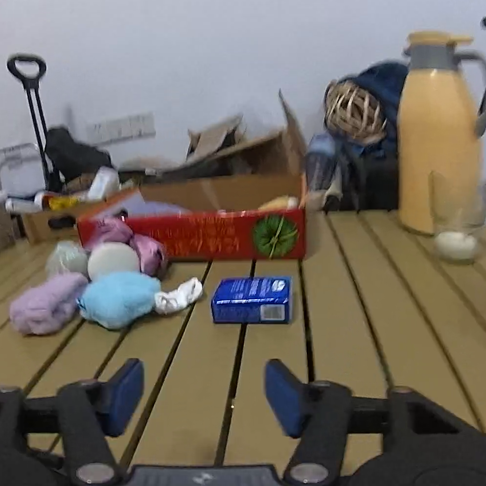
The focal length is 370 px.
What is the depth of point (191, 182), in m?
0.677
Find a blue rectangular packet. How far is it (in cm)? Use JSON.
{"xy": [251, 300], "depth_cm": 33.0}
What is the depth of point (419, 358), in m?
0.253
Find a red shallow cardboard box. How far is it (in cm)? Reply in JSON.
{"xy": [228, 234], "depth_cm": 46.4}
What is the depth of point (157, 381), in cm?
28.4
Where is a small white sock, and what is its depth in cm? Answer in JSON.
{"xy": [179, 296], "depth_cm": 38.5}
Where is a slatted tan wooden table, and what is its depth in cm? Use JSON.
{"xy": [326, 319], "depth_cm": 32.8}
